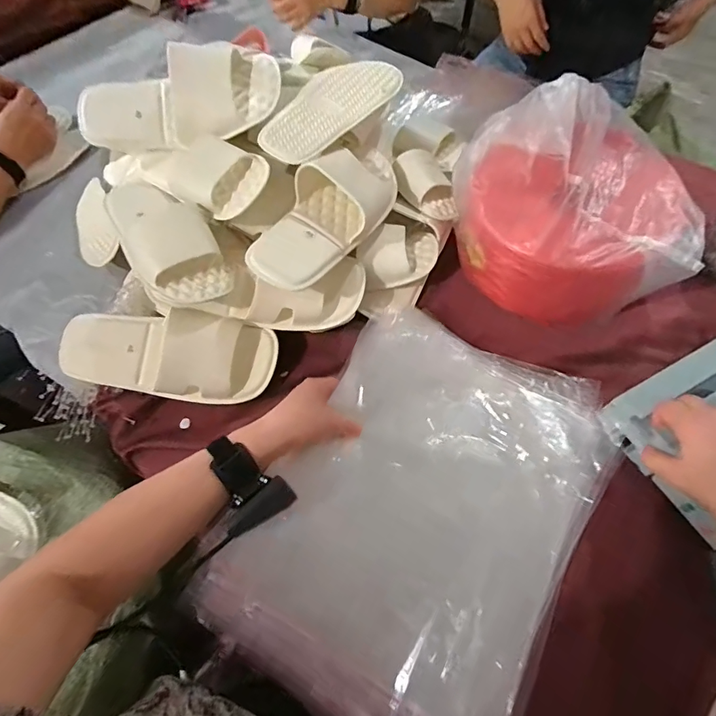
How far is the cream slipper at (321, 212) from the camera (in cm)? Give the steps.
Edge pixels: (258, 278), (382, 154)
Real size parallel to the image plane ≈ 22.2 cm
Size in pixels = √((382 − 258)² + (278 − 154)²) = 175 px
Focal length ≈ 430 px
Distance from the camera = focal length × real size / size in pixels = 430 × 22.2 / 175 = 54.5 cm
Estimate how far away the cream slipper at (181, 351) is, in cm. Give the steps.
Edge pixels: (62, 335), (274, 370)
Real size parallel to the image plane ≈ 27.1 cm
Size in pixels = √((274 − 62)² + (370 − 335)²) = 215 px
Distance from the camera = focal length × real size / size in pixels = 430 × 27.1 / 215 = 54.2 cm
